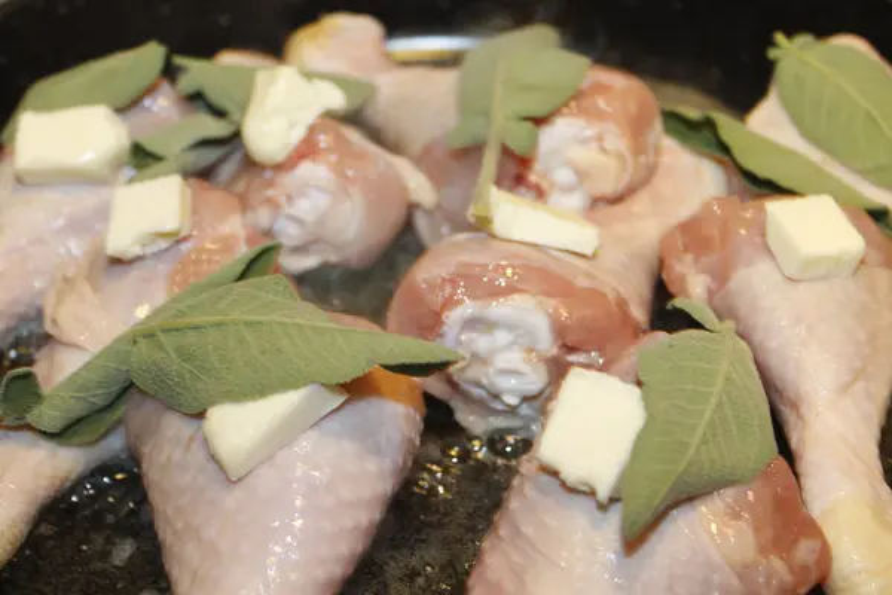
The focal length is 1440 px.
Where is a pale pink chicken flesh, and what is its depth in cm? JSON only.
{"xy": [428, 112], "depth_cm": 40.6}
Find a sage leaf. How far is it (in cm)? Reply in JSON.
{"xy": [262, 347], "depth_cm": 30.4}
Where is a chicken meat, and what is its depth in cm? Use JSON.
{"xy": [546, 299], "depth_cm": 33.3}
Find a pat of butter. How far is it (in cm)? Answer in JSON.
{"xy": [265, 426], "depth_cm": 30.1}
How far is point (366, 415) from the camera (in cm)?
31.9
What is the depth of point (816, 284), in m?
0.341
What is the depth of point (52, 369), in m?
0.345
